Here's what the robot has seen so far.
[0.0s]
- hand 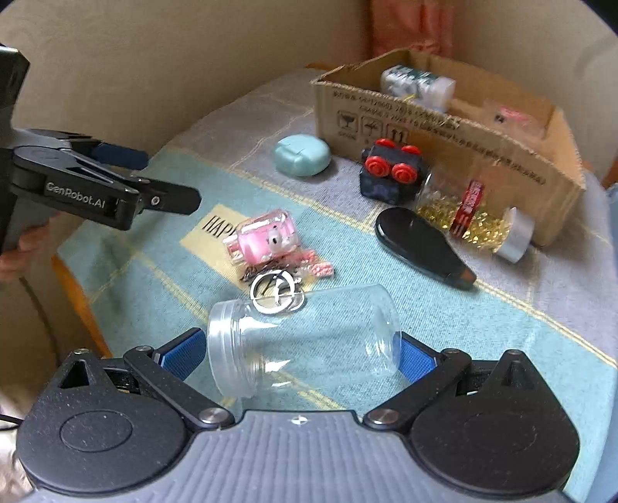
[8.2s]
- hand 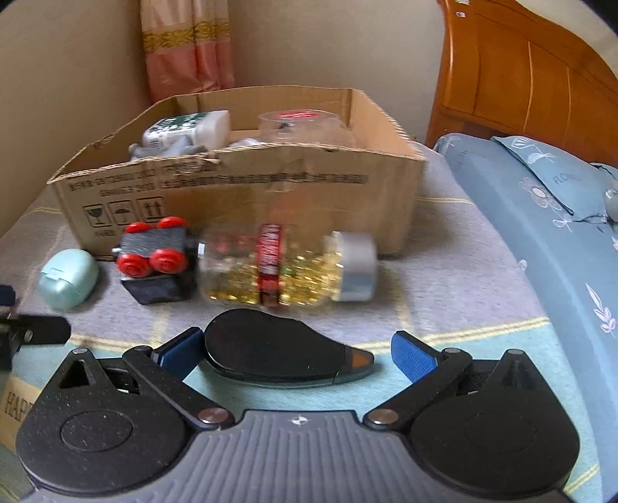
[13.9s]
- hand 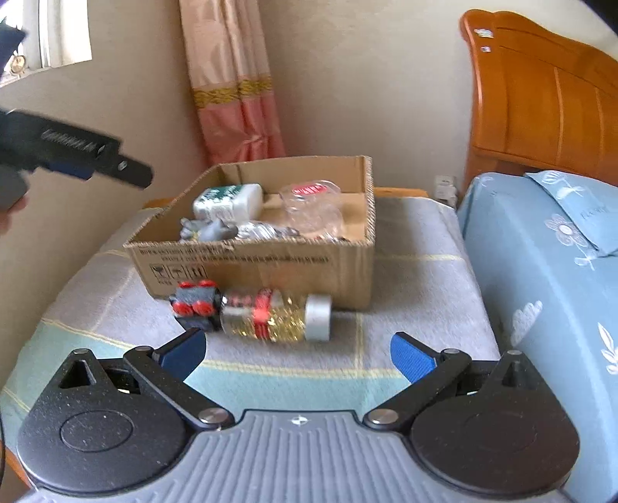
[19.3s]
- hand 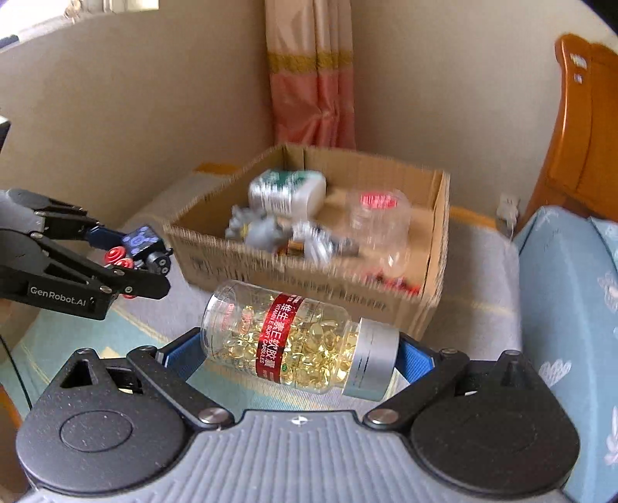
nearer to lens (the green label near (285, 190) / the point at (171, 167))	the green label near (285, 190)
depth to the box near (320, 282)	0.213 meters
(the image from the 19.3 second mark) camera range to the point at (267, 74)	0.712 meters
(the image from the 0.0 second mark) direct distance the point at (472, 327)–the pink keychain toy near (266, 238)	0.156 meters
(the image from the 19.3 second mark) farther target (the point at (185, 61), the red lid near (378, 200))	the point at (185, 61)
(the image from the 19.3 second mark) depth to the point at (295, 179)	0.353 meters
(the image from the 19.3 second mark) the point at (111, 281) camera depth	0.129 meters
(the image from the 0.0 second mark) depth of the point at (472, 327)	0.169 meters
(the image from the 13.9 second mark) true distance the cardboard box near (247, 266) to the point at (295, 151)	0.959 meters
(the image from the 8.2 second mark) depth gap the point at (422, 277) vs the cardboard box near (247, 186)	0.037 meters
